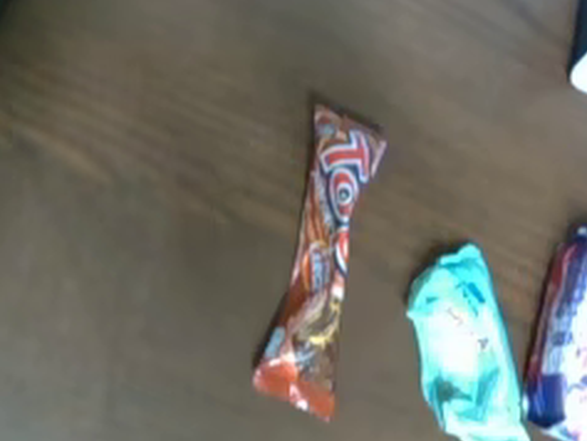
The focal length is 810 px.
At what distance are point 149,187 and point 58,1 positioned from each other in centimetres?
13.0

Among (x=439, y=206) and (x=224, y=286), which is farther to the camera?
(x=439, y=206)

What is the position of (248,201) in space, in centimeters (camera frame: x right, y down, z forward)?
(-2.6, -1.1, 48.7)

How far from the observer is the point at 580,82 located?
0.559 m

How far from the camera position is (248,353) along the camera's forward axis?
462 mm

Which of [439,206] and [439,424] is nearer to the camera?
[439,424]

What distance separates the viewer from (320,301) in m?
0.456

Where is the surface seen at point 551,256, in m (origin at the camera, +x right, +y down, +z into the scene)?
(0.171, 0.024, 0.525)

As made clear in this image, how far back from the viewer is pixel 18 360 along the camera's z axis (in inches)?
16.97

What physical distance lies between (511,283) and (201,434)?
215 millimetres

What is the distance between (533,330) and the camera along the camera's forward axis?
50.7 centimetres

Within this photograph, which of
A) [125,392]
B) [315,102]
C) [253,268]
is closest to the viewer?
[125,392]

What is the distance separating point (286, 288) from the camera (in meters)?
0.478

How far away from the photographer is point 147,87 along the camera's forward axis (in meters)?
0.492

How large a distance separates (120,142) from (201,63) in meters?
0.074

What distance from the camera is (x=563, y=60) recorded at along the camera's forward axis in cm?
57.0

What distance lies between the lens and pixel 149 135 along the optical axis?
19.06 inches

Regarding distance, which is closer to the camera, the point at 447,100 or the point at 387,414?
the point at 387,414

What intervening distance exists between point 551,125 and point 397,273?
16.2cm

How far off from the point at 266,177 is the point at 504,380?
18.4 centimetres

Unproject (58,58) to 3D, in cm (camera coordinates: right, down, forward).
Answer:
(-13.9, -9.7, 48.4)

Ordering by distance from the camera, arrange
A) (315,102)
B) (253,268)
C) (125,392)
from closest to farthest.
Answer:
(125,392) < (253,268) < (315,102)

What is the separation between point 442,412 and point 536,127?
0.211 meters
